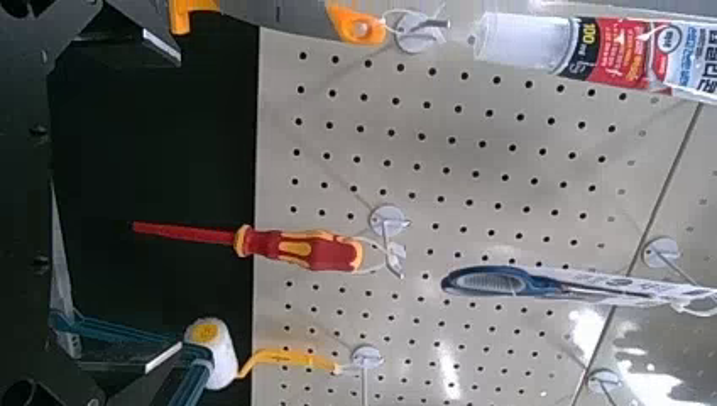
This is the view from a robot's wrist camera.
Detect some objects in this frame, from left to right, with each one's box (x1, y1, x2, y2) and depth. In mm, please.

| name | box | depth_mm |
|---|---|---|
| red yellow screwdriver | [132, 222, 364, 272] | 289 |
| white paint roller | [184, 318, 238, 391] | 381 |
| white pegboard hook | [352, 345, 384, 406] | 427 |
| white pegboard hook | [369, 205, 411, 279] | 368 |
| white pegboard hook | [380, 2, 452, 54] | 313 |
| silicone sealant tube | [472, 12, 717, 103] | 228 |
| white pegboard hook | [587, 369, 622, 406] | 433 |
| white pegboard hook | [643, 237, 717, 316] | 375 |

